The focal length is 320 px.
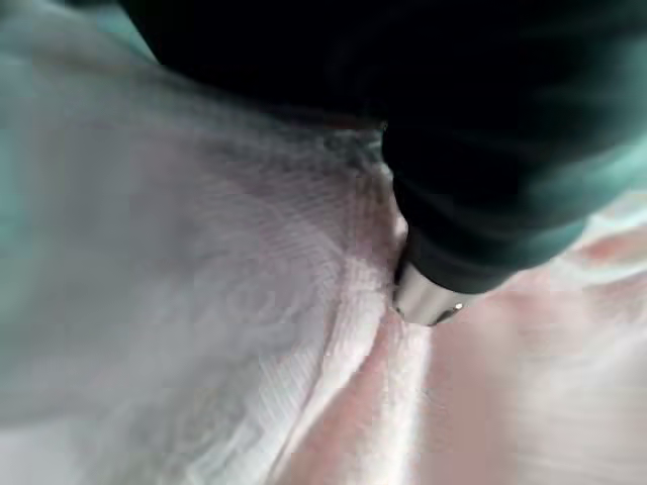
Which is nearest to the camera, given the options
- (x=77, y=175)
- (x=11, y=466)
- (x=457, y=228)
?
(x=457, y=228)

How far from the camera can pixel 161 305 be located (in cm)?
13.0

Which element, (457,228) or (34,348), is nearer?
(457,228)

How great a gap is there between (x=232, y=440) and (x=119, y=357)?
0.182 ft

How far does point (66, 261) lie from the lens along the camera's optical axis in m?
0.133

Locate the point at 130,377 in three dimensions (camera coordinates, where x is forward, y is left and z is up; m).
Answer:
(0.125, 0.078, -0.046)

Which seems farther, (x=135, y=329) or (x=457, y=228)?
(x=135, y=329)

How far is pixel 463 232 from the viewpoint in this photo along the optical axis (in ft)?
0.249

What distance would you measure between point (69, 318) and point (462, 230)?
0.149 m

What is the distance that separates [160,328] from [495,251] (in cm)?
12.3

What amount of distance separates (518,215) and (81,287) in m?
0.157

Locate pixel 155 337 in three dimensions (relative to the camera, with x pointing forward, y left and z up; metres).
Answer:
(0.127, 0.070, -0.031)

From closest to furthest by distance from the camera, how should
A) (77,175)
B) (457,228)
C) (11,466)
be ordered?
(457,228), (11,466), (77,175)

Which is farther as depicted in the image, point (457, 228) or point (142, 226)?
point (142, 226)

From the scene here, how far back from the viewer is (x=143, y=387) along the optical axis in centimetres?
12.5

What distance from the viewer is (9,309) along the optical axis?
124 mm

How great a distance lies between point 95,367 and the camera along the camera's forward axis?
125mm

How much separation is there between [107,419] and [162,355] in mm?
31

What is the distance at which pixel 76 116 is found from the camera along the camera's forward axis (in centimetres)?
13.7

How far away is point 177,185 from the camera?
0.133 meters

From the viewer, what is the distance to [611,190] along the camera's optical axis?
0.205 feet

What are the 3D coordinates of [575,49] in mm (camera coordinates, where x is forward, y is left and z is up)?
(43, -33, 29)

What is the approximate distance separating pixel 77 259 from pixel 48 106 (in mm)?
68
